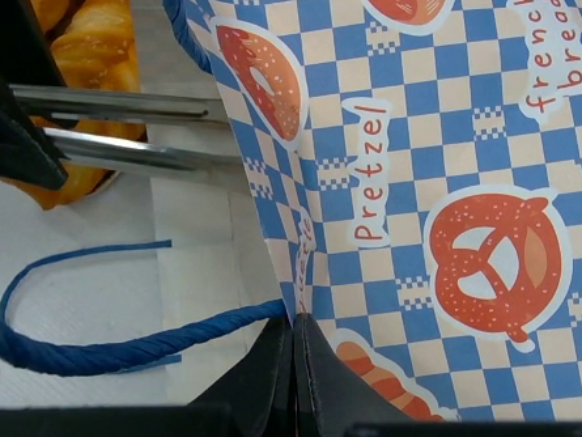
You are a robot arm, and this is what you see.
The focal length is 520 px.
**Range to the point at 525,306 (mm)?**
183

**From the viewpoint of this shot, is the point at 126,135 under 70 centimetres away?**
yes

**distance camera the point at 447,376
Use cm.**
17.1

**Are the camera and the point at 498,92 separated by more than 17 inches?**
no

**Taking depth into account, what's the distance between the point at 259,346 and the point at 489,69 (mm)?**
148

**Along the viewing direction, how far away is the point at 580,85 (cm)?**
20.2

